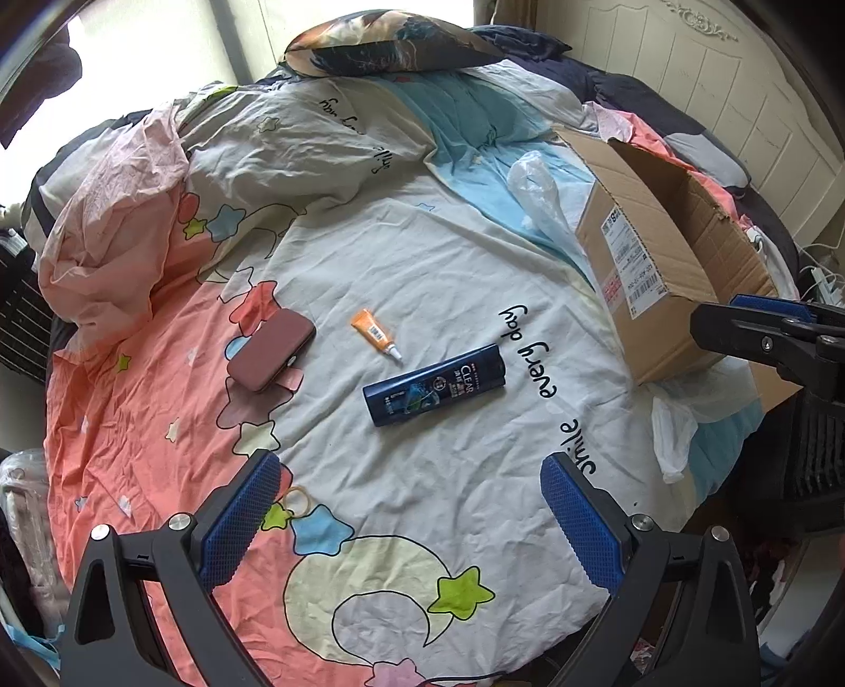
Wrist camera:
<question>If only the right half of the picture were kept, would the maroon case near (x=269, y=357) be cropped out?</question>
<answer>yes</answer>
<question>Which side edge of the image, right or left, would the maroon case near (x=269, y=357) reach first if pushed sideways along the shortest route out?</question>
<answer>left</answer>
